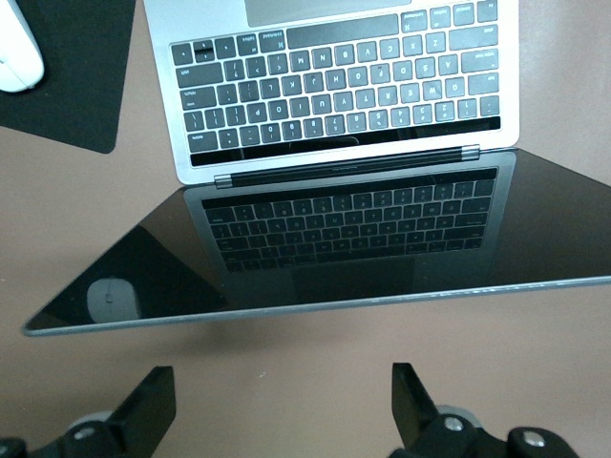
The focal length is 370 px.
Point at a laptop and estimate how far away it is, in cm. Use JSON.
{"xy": [296, 90], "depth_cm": 31.5}
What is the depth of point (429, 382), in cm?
37.3
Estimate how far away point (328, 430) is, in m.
0.39
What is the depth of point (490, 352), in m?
0.36
